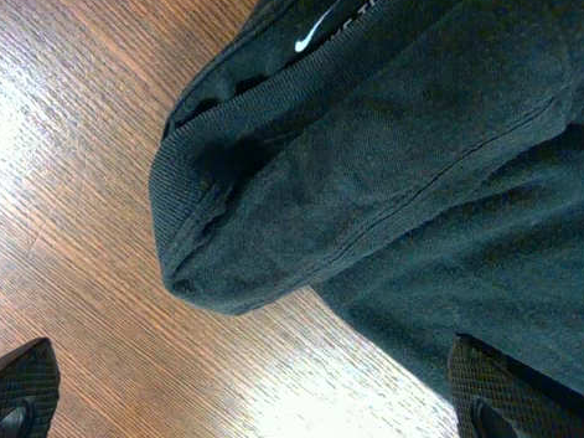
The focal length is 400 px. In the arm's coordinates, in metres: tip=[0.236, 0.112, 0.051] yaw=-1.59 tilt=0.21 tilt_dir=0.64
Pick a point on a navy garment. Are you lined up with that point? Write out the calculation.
Navy garment: at (412, 176)
Spot straight below the gripper: (272, 270)
Gap right in the image ~ 0.043 m
Gap up in the image ~ 0.036 m
Image right, in the arm's axes = (cos(yaw), sin(yaw)) = (cos(-1.59), sin(-1.59)) = (-0.019, -1.000)
Image up, in the arm's axes = (-sin(yaw), cos(yaw)) = (1.000, -0.019)
Move = gap right * image right + gap up * image up = 0.043 * (-0.019, -1.000) + 0.036 * (1.000, -0.019) = (0.035, -0.044) m
Goal = tip + move = (0.236, 0.112) + (0.035, -0.044) = (0.271, 0.068) m
Length of the move = sqrt(0.035**2 + (-0.044)**2) = 0.056 m
Lined up (within 0.02 m)? 0.056 >= 0.02, so no
